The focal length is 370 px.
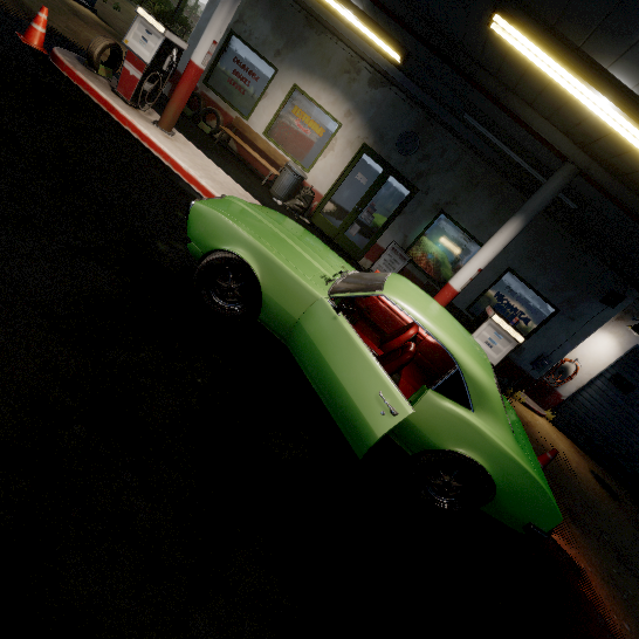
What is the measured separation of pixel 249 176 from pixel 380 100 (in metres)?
3.94

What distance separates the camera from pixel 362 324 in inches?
206

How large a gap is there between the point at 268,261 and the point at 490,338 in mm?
4352

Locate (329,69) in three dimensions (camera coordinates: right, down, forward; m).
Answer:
(0.27, -6.55, 9.60)

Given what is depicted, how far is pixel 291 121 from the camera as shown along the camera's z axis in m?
10.3

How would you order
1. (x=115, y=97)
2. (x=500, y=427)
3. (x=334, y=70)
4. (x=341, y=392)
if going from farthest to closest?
(x=334, y=70)
(x=115, y=97)
(x=500, y=427)
(x=341, y=392)

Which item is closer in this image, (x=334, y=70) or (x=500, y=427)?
(x=500, y=427)

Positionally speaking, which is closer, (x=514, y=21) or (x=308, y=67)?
(x=514, y=21)

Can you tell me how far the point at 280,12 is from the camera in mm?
9589

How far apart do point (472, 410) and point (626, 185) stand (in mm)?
4469

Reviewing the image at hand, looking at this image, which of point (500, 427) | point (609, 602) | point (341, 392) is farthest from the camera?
point (609, 602)

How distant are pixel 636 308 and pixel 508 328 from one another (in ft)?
21.2

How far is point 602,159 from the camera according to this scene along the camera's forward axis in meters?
5.19

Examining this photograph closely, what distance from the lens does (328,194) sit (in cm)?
1051

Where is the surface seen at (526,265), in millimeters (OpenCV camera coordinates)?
(5339, -1422, 9450)

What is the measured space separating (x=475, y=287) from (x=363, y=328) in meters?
6.04

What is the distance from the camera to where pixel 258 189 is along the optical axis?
9.62 m

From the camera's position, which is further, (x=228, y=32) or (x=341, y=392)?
(x=228, y=32)

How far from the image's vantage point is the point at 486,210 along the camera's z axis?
938cm

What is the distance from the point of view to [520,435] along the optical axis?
4230 millimetres

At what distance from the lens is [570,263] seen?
30.0 ft

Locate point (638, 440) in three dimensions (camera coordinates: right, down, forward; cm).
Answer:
(933, 352, 1074)

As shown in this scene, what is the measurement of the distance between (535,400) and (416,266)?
18.2ft
